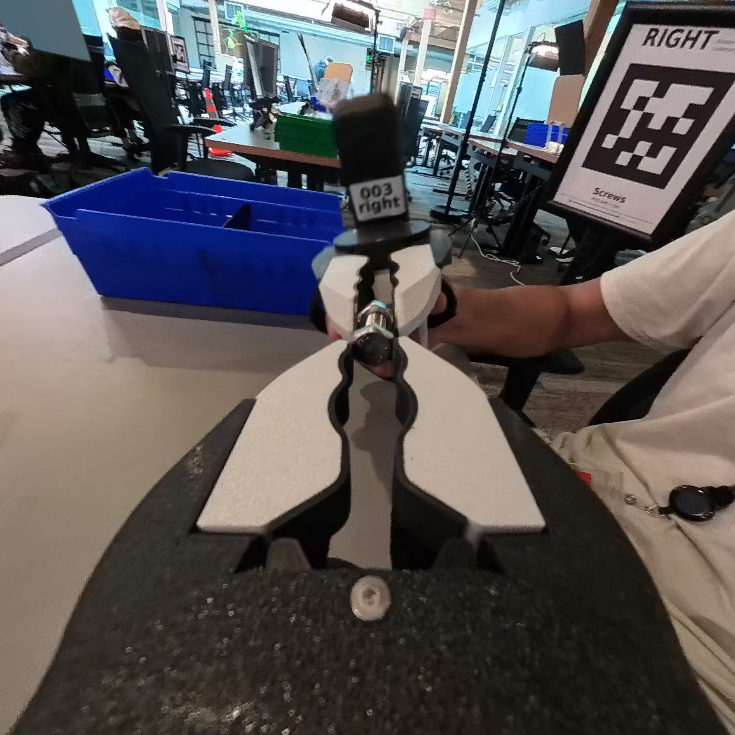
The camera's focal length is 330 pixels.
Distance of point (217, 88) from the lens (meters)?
4.68 metres.
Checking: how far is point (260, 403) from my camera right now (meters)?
0.09 metres.
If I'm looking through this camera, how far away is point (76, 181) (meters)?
2.92 metres.
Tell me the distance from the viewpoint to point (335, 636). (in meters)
0.05 metres.
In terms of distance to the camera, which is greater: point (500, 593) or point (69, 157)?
Point (69, 157).
